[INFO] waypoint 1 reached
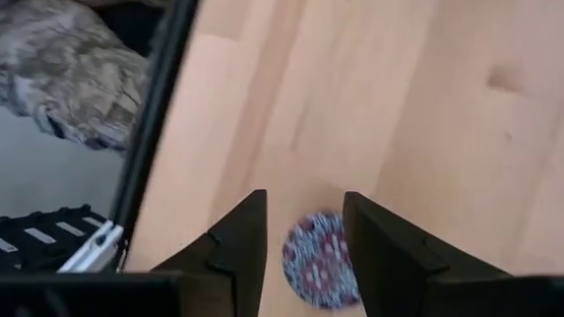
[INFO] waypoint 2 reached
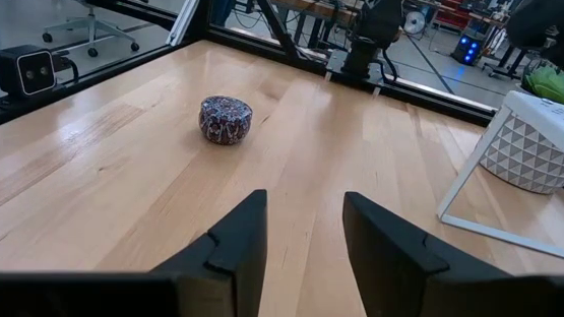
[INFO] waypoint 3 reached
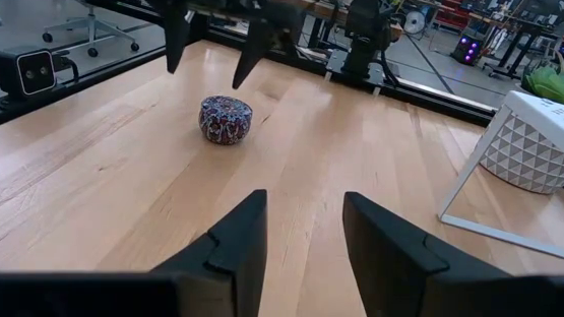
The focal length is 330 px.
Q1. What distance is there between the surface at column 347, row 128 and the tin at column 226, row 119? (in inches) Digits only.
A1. 8.7

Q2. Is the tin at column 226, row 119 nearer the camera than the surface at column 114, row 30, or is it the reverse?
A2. tin at column 226, row 119

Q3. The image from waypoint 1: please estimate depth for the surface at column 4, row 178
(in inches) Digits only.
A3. 55.6

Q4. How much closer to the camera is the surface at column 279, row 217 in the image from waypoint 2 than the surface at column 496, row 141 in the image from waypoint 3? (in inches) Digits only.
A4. 7.5

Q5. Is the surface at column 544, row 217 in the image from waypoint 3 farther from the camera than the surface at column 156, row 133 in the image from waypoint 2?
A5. Yes

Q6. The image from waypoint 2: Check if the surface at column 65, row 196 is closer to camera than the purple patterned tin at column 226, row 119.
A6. Yes

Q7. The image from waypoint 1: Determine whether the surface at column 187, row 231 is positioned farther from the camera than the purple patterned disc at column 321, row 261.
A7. Yes

